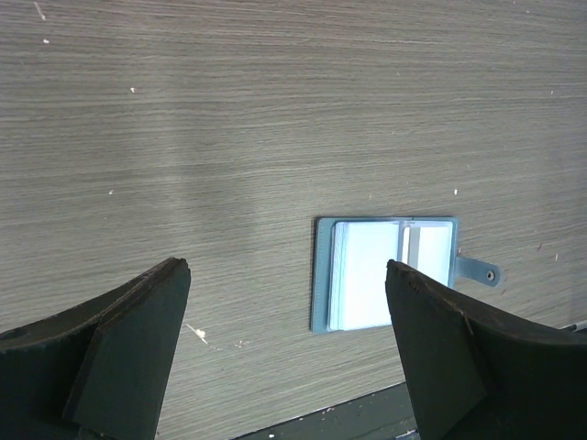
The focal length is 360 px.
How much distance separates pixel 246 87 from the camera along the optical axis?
276 millimetres

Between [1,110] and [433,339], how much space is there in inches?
10.73

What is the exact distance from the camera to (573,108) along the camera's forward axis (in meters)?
0.414

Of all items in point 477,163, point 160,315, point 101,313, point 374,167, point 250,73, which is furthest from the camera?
point 477,163

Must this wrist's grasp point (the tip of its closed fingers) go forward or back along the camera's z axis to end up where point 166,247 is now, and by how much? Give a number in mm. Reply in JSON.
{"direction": "forward", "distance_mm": 118}

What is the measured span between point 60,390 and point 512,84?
44.9cm

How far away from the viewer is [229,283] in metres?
0.288

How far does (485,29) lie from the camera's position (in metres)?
0.355

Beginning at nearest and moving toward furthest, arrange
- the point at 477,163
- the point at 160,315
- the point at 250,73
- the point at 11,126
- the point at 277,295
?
the point at 160,315 < the point at 11,126 < the point at 250,73 < the point at 277,295 < the point at 477,163

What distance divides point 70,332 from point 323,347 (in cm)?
28.0

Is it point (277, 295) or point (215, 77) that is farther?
point (277, 295)

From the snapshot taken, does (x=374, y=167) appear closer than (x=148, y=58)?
No

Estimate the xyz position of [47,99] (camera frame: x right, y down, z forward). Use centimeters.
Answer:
(-16.0, -7.9, 23.0)

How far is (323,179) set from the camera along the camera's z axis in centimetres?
30.8

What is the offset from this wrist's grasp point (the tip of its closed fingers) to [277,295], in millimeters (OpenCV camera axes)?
(-11, 44, 155)

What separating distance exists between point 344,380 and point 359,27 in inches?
12.53

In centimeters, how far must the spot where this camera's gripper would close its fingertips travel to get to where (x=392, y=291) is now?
4.3

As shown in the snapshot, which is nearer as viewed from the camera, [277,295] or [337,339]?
[277,295]

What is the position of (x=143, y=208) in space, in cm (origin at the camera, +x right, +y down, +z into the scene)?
(-10.9, -1.0, 25.8)

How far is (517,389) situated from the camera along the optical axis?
0.206 ft

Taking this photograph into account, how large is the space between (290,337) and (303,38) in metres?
0.250

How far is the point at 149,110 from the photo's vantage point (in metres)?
0.253

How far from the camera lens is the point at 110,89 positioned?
24.2 centimetres

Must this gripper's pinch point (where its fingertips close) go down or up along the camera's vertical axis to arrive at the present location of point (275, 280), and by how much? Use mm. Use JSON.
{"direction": "down", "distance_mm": 31}

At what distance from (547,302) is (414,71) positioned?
12.99 inches

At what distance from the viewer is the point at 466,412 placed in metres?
0.081

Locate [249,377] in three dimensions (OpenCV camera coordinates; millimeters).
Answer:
(-38, 131, 304)
